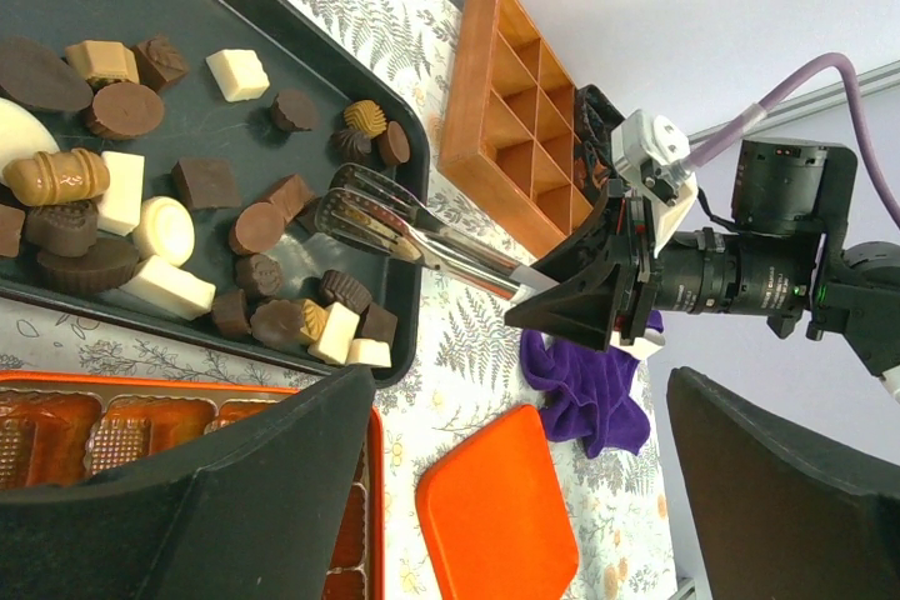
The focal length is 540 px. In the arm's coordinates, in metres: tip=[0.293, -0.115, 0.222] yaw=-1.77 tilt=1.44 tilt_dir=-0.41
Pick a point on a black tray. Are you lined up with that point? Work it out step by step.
Black tray: at (210, 128)
Where the gripper would land if lowered vertically: (148, 449)
Error right in the image ≈ -0.021 m, after correcting for the viewing angle (in raw pixels, the point is right of the landing spot)
Error up in the image ≈ 0.183 m
Image right, in the arm's axes = (cos(yaw), sin(yaw)) = (cos(-1.77), sin(-1.77)) = (-0.198, -0.980)
Image up, in the arm's axes = (-sin(yaw), cos(yaw)) = (0.980, -0.198)
Move = error right * image right + error up * image up = -0.021 * (-0.198, -0.980) + 0.183 * (0.980, -0.198) = (0.183, -0.016) m
Goal = tip + move = (0.293, -0.115) + (0.183, -0.016) = (0.476, -0.131) m
Length of the move = sqrt(0.183^2 + (-0.016)^2) = 0.184 m
Lined up (within 0.02 m)? 0.184 >= 0.02, so no
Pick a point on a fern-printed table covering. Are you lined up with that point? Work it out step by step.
Fern-printed table covering: at (460, 386)
Where the gripper would land if lowered vertically: (148, 449)
Error right in the image ≈ 0.228 m
Error up in the image ≈ 0.091 m
Image right, in the arm's axes = (cos(yaw), sin(yaw)) = (cos(-1.77), sin(-1.77)) = (-0.198, -0.980)
Image up, in the arm's axes = (-sin(yaw), cos(yaw)) = (0.980, -0.198)
Move = error right * image right + error up * image up = 0.228 * (-0.198, -0.980) + 0.091 * (0.980, -0.198) = (0.044, -0.241) m
Goal = tip + move = (0.293, -0.115) + (0.044, -0.241) = (0.337, -0.356) m
Length of the move = sqrt(0.044^2 + (-0.241)^2) = 0.245 m
Lined up (within 0.02 m)? 0.245 >= 0.02, so no
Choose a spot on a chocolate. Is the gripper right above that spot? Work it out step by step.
Chocolate: at (36, 80)
Where the gripper would land if lowered vertically: (148, 449)
Error right in the image ≈ -0.095 m
Error up in the image ≈ 0.140 m
Image right, in the arm's axes = (cos(yaw), sin(yaw)) = (cos(-1.77), sin(-1.77)) = (-0.198, -0.980)
Image up, in the arm's axes = (-sin(yaw), cos(yaw)) = (0.980, -0.198)
Move = error right * image right + error up * image up = -0.095 * (-0.198, -0.980) + 0.140 * (0.980, -0.198) = (0.156, 0.065) m
Goal = tip + move = (0.293, -0.115) + (0.156, 0.065) = (0.449, -0.050) m
Length of the move = sqrt(0.156^2 + 0.065^2) = 0.169 m
Lined up (within 0.02 m)? 0.169 >= 0.02, so no
